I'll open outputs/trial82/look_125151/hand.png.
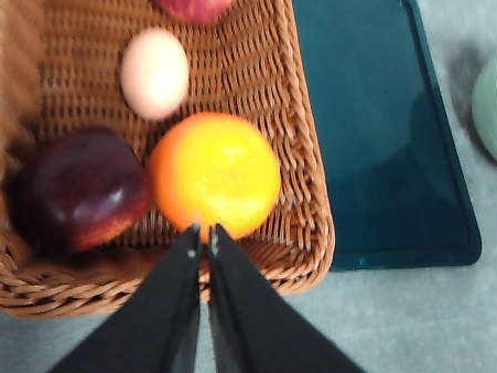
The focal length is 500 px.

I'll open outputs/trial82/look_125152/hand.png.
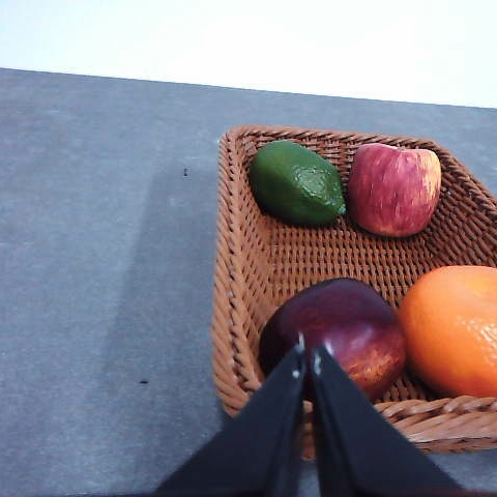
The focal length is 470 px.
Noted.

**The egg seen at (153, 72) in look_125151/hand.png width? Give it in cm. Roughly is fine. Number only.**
4

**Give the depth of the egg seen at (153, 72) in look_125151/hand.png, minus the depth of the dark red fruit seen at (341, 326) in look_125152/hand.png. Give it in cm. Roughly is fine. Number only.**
10

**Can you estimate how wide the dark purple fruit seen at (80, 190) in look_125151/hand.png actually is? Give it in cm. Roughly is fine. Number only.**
7

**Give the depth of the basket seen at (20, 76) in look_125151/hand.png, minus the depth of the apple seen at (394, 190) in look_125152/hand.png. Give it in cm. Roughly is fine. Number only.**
-5

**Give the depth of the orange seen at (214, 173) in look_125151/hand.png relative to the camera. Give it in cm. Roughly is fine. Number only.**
27

